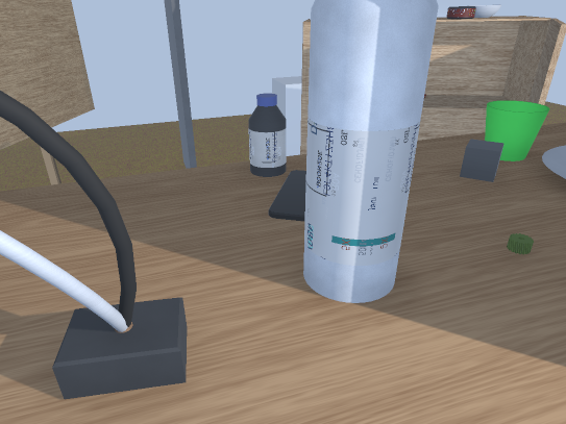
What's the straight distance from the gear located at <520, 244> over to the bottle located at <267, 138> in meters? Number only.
0.350

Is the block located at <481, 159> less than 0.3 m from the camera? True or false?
False

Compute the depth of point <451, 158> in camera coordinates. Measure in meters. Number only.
0.704

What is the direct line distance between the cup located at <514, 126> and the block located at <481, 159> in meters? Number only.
0.107

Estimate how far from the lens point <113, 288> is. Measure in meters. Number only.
0.384

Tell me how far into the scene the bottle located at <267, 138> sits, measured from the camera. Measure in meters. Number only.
0.607

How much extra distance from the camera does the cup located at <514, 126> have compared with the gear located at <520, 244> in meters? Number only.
0.225

